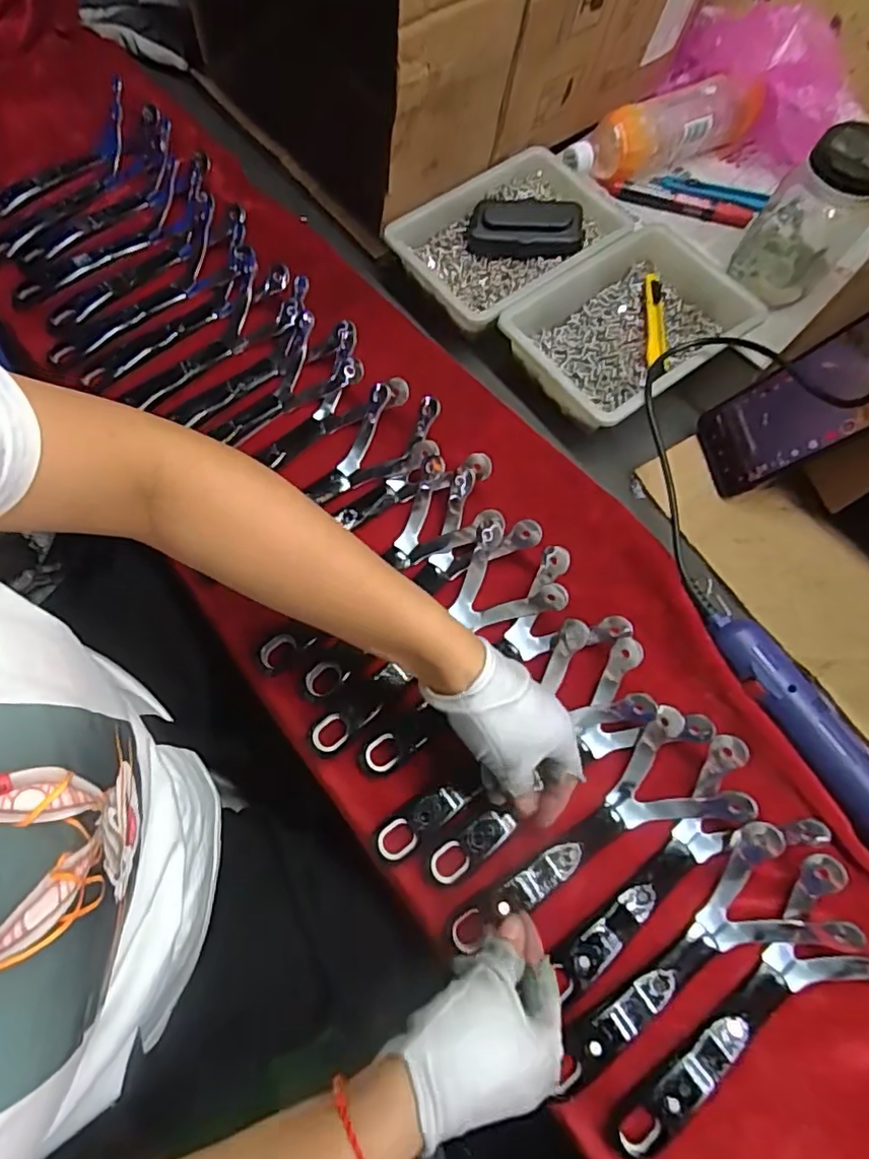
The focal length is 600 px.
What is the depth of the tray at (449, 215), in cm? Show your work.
Edge pixels: (423, 290), (587, 178)
Actual size across the view ≈ 19.6 cm
Size in the image = √((587 − 423)² + (290 − 178)²) = 199 px
Distance = focal length × actual size ÷ size in the image = 600 × 19.6 ÷ 199 = 59.1 cm
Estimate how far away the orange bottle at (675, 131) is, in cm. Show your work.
Edge pixels: (564, 164), (763, 84)
Actual size across the view ≈ 22.7 cm
Size in the image = √((763 − 564)² + (164 − 84)²) = 214 px
Distance = focal length × actual size ÷ size in the image = 600 × 22.7 ÷ 214 = 63.6 cm
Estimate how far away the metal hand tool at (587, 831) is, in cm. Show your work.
Edge pixels: (449, 935), (751, 798)
Actual size across the view ≈ 23.1 cm
Size in the image = √((751 − 449)² + (935 − 798)²) = 332 px
Distance = focal length × actual size ÷ size in the image = 600 × 23.1 ÷ 332 = 41.7 cm
